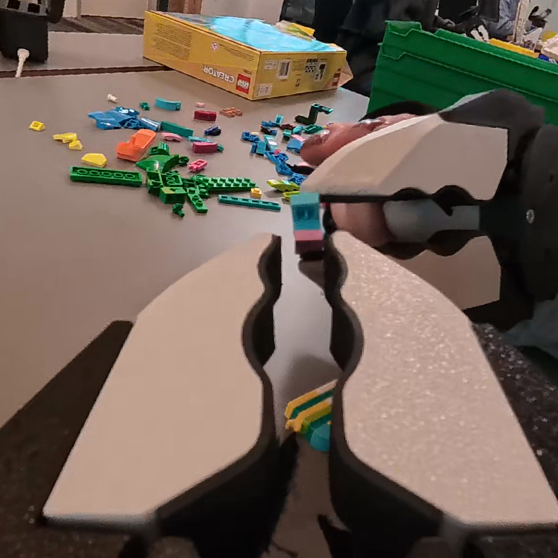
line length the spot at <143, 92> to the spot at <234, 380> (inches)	22
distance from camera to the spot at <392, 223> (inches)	9
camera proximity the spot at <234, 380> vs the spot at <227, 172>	spot at <234, 380>
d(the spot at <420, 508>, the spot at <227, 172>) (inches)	16
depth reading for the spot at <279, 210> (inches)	16
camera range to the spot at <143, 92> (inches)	23
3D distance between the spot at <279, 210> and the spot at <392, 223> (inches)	7
